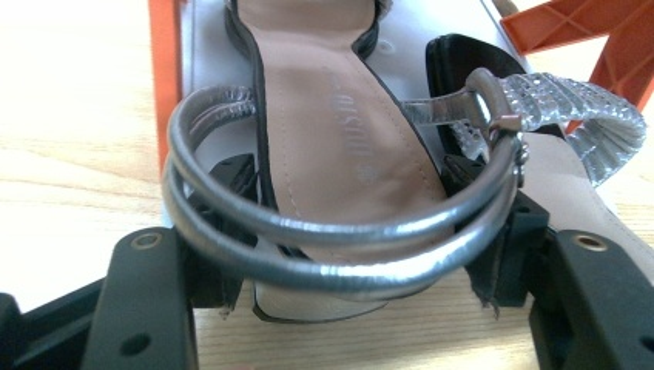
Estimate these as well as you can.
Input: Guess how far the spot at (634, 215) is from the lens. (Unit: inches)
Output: Approx. 9 inches
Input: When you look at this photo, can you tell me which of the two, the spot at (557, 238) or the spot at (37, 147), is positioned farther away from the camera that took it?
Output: The spot at (37, 147)
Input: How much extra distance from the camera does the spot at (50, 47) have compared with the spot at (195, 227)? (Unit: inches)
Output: Approx. 3 inches
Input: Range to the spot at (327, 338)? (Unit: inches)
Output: Approx. 5 inches
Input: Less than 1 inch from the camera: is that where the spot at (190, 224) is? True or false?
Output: False
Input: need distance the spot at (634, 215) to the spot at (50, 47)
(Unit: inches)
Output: Approx. 13 inches
